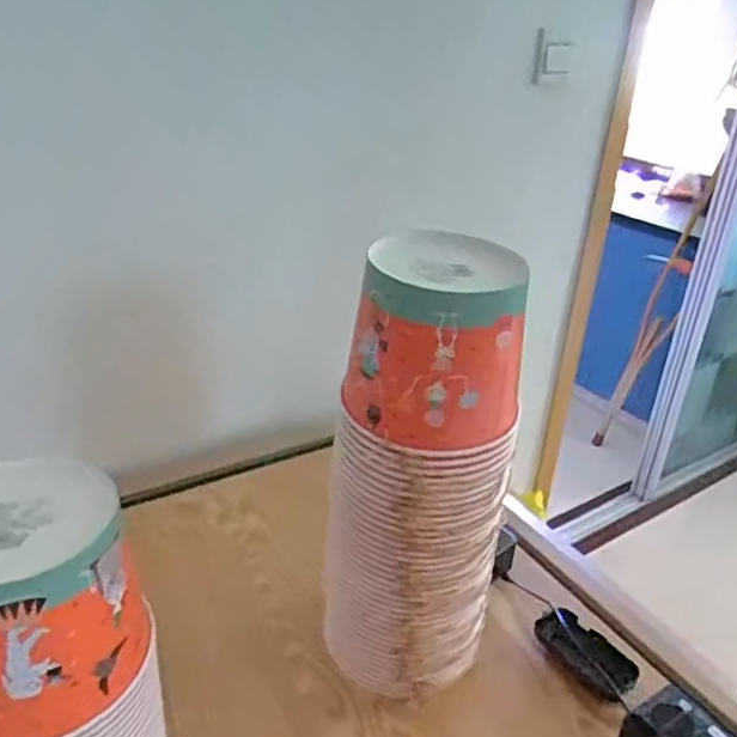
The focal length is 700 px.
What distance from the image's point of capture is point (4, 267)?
2.576ft

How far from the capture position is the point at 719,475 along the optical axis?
2499 mm

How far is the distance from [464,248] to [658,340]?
1.951 meters

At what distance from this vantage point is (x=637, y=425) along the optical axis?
2.600m

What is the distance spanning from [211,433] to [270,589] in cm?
23.0

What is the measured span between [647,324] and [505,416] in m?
1.984

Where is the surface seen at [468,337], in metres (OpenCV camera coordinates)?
(0.074, -0.023, 0.516)

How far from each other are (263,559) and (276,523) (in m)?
0.057

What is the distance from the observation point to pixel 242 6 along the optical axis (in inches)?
20.92

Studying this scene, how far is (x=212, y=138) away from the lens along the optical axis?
64.7 centimetres

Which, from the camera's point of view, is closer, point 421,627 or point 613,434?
point 421,627

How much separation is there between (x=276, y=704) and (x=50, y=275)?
516mm

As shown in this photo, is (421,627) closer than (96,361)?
Yes

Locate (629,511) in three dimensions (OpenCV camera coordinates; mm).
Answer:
(823, 450, 2178)

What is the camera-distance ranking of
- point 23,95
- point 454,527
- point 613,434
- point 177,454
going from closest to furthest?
1. point 454,527
2. point 23,95
3. point 177,454
4. point 613,434

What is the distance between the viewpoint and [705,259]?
80.19 inches

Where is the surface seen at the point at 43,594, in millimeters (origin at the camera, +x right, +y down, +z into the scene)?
(-198, 138, 432)

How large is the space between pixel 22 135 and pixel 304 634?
59.8 centimetres

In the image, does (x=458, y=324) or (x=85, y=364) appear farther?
(x=85, y=364)

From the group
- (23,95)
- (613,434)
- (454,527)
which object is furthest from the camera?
(613,434)

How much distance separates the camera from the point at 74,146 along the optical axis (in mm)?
707

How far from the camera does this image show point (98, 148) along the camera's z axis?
2.286ft

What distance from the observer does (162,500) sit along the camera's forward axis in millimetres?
915
